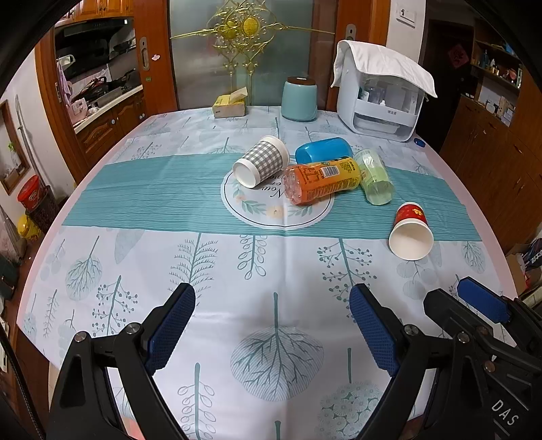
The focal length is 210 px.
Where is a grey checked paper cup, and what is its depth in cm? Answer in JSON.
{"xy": [263, 160], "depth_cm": 33.3}
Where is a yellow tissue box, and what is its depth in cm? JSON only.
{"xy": [230, 105], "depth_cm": 56.6}
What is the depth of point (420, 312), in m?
0.221
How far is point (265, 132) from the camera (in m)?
0.519
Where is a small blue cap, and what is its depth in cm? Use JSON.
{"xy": [420, 142], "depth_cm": 57.8}
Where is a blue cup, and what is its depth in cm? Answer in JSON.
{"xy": [324, 150], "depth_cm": 36.6}
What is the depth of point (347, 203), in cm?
35.1
